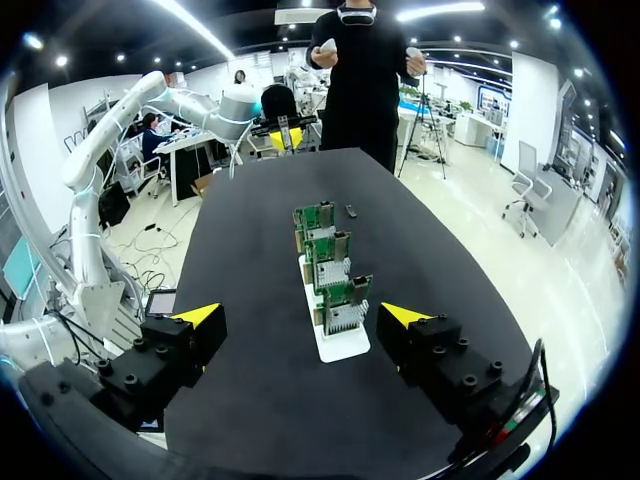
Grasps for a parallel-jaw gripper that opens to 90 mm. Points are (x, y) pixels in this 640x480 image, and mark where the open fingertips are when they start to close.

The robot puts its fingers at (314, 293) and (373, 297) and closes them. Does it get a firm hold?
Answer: Yes

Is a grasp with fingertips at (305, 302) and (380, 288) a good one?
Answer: Yes

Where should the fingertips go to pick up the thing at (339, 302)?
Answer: [[306, 295], [381, 296]]

